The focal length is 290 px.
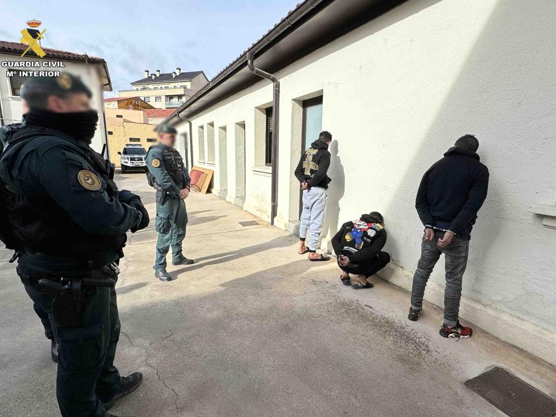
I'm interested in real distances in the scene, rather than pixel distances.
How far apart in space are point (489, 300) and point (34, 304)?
11.7ft

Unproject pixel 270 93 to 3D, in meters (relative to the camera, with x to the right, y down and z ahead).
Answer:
(-0.15, -2.37, 6.04)

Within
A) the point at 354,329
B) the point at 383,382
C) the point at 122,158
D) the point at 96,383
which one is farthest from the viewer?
the point at 122,158

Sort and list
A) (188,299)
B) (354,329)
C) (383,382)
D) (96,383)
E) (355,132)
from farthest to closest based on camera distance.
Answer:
(355,132) > (188,299) > (354,329) > (383,382) > (96,383)

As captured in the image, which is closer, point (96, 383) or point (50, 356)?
point (96, 383)

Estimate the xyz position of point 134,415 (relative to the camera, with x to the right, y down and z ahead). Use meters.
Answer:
(-0.87, 1.25, 1.75)

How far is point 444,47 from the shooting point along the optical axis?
9.20ft

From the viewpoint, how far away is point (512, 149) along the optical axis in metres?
2.37

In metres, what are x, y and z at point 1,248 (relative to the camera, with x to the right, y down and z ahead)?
(-4.40, 0.64, 4.63)

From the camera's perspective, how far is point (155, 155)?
345cm

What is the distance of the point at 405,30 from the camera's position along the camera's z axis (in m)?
3.18

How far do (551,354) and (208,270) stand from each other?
3.48m

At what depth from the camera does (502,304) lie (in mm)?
2530

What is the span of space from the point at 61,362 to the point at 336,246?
2698 millimetres

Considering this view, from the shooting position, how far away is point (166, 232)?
3.62 meters

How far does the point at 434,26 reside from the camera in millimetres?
2884

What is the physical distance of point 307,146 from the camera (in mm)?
5448

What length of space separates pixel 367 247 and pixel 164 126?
266cm

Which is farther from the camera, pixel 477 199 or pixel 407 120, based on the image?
pixel 407 120

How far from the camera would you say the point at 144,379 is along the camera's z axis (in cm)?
202

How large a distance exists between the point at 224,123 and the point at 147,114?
27192 mm

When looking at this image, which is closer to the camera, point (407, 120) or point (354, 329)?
point (354, 329)

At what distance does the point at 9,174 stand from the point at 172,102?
200ft
